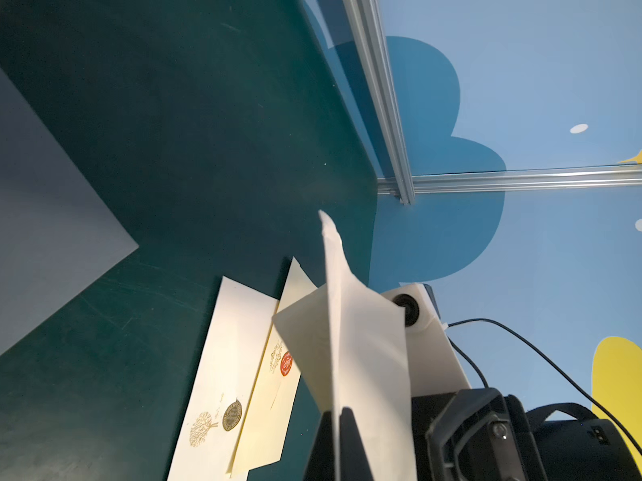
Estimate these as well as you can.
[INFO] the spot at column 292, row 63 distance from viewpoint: 33cm
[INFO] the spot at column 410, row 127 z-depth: 56cm
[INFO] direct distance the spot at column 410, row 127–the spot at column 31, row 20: 54cm
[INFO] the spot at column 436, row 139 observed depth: 58cm
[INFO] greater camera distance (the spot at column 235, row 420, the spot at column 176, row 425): The spot at column 235, row 420
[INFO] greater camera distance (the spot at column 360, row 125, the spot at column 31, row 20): The spot at column 360, row 125
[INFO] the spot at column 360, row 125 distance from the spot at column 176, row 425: 51cm
